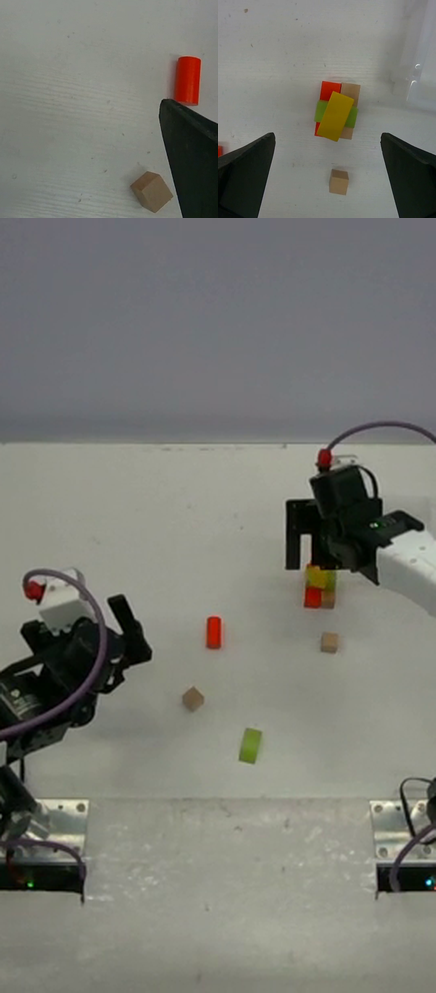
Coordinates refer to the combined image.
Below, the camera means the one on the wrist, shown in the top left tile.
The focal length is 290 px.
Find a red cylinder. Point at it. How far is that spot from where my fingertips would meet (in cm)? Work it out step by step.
Where the fingertips would meet: at (69, 120), depth ≈ 14.8 cm
Red cylinder: at (187, 79), depth ≈ 31.1 cm
Ahead = object depth - fingertip depth = 31.1 - 14.8 = 16.3 cm
Right of the fingertips ≈ 11.8 cm
Down from the fingertips ≈ -1.7 cm
Distance = sqrt(ahead^2 + right^2 + down^2) = sqrt(16.3^2 + 11.8^2 + (-1.7)^2) = 20.2 cm
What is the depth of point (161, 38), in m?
0.33
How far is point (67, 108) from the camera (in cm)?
28.4
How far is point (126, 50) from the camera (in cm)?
31.6
